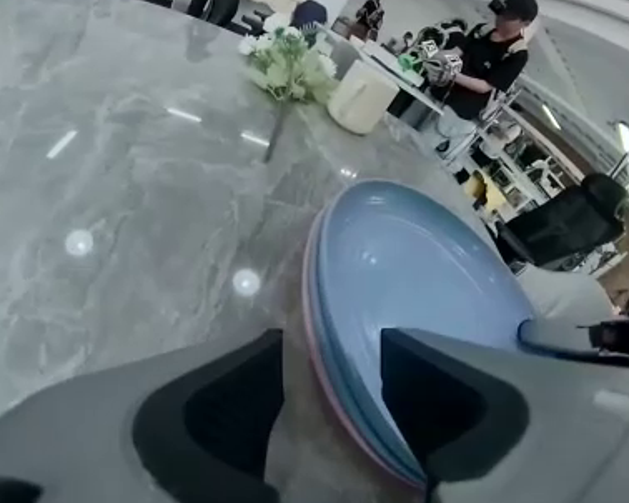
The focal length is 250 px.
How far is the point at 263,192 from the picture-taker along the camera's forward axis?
0.658ft

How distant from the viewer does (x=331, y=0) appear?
2.193 metres

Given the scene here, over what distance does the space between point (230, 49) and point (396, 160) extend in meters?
0.346

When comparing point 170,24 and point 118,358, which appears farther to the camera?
point 170,24

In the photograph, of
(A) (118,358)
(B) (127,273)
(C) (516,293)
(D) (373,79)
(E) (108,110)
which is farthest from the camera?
(D) (373,79)

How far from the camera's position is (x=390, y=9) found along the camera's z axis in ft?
11.717

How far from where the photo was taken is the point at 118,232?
0.423 feet

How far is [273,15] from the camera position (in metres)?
0.280

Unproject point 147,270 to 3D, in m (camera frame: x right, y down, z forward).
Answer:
(-0.093, 0.013, 0.129)

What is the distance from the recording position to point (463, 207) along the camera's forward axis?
0.410m

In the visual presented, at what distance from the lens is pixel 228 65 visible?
0.968 ft

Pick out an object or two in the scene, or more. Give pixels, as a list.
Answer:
- blue plate (426, 280)
- pink plate (310, 337)

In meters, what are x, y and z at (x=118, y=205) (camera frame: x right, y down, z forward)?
(-0.124, -0.024, 0.135)

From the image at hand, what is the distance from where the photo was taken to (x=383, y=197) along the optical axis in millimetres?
214

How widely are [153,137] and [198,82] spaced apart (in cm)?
12.5

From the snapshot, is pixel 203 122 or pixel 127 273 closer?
pixel 127 273

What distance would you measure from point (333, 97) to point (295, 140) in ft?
0.443

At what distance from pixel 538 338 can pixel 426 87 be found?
4.951 feet
